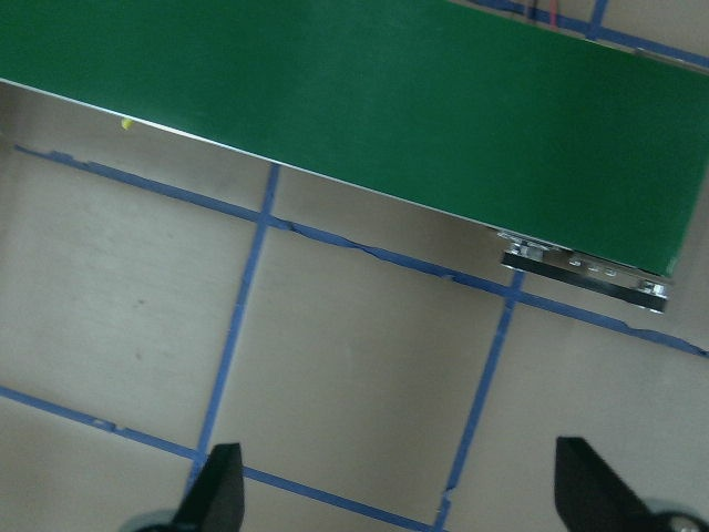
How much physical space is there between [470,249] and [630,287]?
0.134 m

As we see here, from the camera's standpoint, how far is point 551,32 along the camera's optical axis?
1.243 feet

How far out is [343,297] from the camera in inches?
18.87

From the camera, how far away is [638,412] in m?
0.469

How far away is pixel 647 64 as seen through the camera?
0.377 metres

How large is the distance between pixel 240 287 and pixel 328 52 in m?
0.224

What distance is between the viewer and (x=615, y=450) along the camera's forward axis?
0.473 m

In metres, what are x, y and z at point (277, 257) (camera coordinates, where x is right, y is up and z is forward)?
(-0.076, 0.007, 0.481)

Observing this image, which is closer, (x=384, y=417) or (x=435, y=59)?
(x=435, y=59)

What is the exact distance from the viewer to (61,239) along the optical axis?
0.495 meters

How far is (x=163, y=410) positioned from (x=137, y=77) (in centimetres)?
30.7

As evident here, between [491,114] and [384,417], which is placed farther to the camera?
[384,417]

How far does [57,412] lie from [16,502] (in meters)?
0.109

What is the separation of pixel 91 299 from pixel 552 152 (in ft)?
1.434

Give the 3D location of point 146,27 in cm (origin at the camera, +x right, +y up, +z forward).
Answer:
(-16.6, 18.6, 39.9)

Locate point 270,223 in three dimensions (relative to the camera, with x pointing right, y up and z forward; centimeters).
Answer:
(-8.2, 3.9, 47.8)

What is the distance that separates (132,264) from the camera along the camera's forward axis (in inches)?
19.35

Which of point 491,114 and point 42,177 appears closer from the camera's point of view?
point 491,114

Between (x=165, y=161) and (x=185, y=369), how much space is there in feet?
0.655

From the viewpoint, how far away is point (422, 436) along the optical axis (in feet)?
1.589

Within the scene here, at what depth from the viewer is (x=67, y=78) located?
0.406 meters
